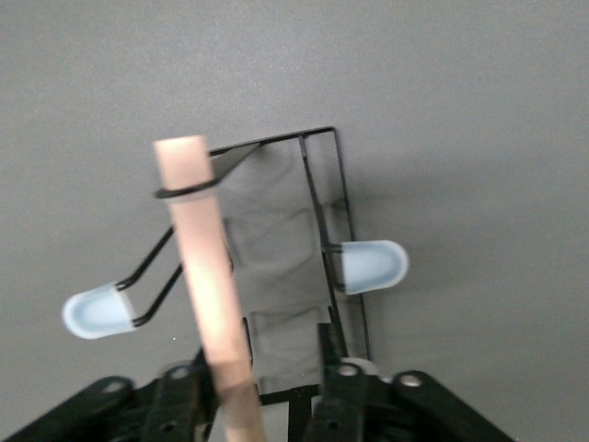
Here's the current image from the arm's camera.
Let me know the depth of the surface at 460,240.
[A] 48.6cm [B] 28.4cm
[B] 28.4cm
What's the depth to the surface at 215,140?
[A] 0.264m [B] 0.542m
[A] 0.264m
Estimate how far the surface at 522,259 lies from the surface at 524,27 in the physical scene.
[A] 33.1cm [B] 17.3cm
[B] 17.3cm
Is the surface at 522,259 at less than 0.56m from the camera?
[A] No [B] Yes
[B] Yes
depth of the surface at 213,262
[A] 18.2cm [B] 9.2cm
[B] 9.2cm
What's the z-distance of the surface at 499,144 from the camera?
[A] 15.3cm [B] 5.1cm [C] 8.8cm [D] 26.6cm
[D] 26.6cm
